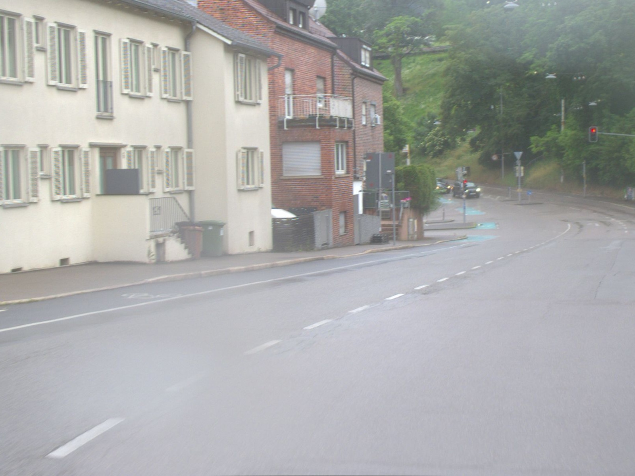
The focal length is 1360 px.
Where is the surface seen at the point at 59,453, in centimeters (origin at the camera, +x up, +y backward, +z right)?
(-130, -826, -157)

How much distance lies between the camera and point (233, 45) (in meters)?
40.3

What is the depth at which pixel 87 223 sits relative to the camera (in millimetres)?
32582

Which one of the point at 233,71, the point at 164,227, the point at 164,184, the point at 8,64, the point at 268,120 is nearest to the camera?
the point at 8,64

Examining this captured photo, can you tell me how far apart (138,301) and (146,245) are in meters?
12.7

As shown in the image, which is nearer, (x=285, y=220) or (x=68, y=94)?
(x=68, y=94)

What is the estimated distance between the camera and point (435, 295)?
2236 centimetres

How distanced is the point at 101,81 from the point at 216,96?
7.43 meters

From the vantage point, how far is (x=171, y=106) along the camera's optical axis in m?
38.3

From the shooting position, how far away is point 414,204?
68.7 m

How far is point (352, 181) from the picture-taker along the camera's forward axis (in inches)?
2067

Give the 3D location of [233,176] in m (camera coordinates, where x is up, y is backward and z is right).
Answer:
(1.82, -40.54, -2.50)

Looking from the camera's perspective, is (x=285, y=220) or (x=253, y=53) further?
(x=285, y=220)

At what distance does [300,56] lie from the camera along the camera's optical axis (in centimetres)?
5302

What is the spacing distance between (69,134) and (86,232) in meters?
2.45

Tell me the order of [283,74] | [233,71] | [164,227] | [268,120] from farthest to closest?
[283,74] > [268,120] > [233,71] > [164,227]

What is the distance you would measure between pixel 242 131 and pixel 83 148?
9.02 meters

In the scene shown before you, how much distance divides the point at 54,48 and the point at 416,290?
1167cm

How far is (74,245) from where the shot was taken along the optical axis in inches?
1252

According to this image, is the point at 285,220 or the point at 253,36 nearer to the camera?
the point at 253,36

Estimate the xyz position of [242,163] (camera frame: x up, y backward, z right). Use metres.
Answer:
(2.22, -40.74, -2.25)

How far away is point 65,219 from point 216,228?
9089mm

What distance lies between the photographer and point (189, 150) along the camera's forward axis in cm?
4006
